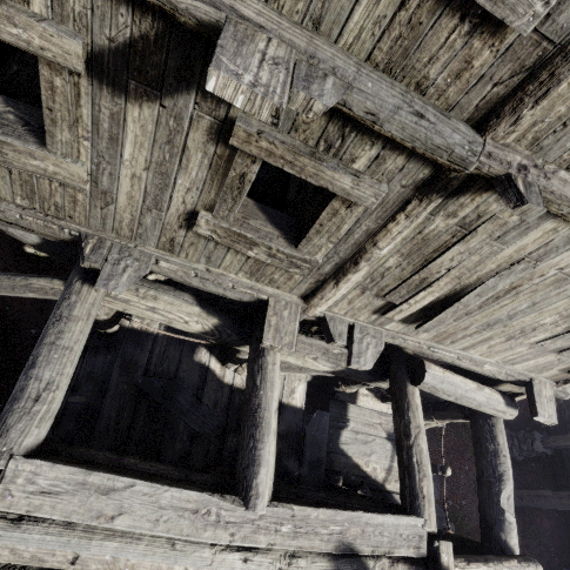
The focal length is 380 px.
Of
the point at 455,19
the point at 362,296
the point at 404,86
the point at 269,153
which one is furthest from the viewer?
the point at 362,296

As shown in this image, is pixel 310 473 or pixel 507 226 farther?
pixel 310 473

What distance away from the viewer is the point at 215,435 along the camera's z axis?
6.61 metres

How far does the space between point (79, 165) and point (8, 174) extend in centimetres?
85

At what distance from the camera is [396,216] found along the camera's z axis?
3480 millimetres

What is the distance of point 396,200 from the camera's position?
335cm

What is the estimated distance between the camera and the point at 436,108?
8.63 feet

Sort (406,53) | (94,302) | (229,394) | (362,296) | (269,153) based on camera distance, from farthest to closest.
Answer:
(229,394), (362,296), (94,302), (269,153), (406,53)

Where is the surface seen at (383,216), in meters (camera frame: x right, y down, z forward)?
(0.91, -0.63, 3.52)

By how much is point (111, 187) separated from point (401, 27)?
2742mm

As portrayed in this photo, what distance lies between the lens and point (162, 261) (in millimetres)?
4384

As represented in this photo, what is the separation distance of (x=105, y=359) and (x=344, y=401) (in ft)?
15.5

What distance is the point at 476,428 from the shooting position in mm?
6592

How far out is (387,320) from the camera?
505 cm

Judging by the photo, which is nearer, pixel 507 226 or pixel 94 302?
pixel 507 226

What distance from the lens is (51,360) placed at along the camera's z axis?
349cm

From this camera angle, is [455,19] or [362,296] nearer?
[455,19]

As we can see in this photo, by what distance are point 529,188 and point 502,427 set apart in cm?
518

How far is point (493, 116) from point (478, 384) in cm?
443

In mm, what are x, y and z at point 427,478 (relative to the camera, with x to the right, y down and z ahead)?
(1759, 2409, 4647)

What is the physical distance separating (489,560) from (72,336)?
5.75m

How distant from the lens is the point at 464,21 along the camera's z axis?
88.1 inches

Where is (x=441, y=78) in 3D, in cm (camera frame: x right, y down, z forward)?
(102, -135, 251)
